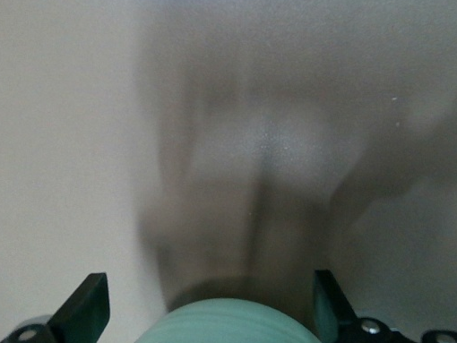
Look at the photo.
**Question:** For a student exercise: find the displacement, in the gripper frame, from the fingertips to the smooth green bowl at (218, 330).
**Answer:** right 0 cm, then down 1 cm, then back 2 cm

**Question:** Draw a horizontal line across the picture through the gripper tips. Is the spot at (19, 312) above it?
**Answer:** no

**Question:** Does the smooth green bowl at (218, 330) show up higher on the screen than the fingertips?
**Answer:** no

